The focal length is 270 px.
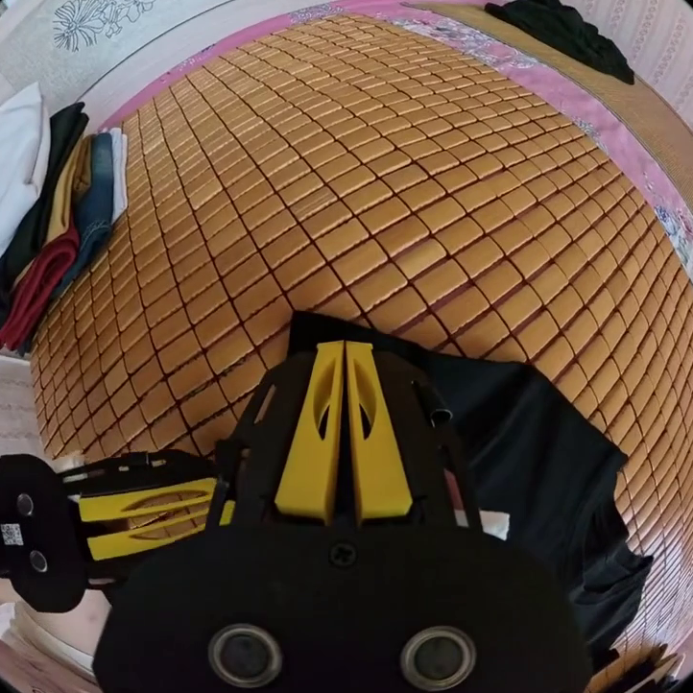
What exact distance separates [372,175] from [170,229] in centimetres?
19.4

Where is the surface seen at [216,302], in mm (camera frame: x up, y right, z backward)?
(33, -99, -190)

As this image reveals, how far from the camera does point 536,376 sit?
0.496 ft

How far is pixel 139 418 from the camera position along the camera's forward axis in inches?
7.12

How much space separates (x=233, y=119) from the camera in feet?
0.769

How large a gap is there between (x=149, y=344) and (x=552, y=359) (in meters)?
0.314

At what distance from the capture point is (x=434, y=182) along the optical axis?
0.190 meters

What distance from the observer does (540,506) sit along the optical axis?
14.0 centimetres

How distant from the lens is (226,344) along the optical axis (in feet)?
0.601

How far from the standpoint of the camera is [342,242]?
18.8 cm

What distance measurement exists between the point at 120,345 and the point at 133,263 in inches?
3.21

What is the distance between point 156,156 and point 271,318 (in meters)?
0.295

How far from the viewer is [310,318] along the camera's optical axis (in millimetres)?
177

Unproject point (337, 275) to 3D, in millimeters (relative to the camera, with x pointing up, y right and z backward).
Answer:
(49, -6, -184)

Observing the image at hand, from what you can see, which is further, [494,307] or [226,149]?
[226,149]

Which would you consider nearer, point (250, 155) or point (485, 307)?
point (485, 307)

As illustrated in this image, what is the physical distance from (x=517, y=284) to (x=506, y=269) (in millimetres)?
14

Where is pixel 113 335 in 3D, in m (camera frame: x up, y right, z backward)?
(0.010, -0.219, -0.198)

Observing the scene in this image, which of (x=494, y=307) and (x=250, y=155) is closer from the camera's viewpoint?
(x=494, y=307)

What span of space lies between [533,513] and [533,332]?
0.422ft

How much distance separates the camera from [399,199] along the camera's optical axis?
0.190m
